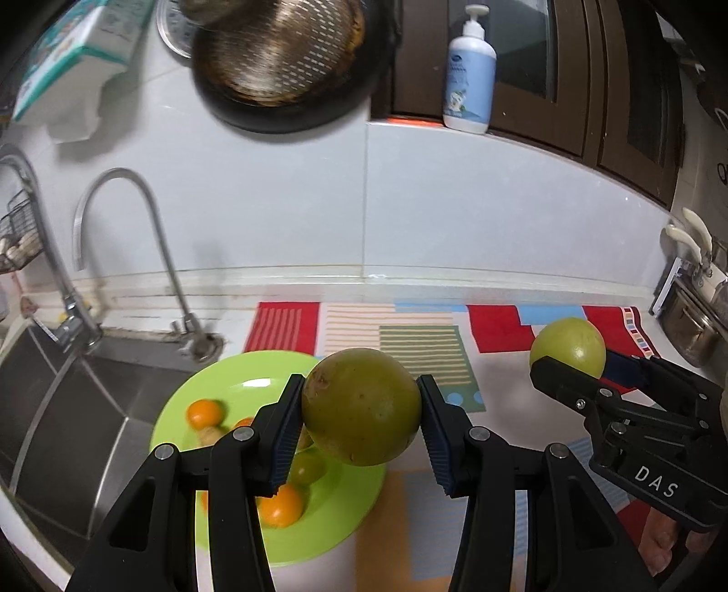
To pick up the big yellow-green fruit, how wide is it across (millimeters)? 42 millimetres
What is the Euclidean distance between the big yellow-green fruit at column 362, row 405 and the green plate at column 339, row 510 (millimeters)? 148 millimetres
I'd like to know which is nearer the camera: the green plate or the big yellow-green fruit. the big yellow-green fruit
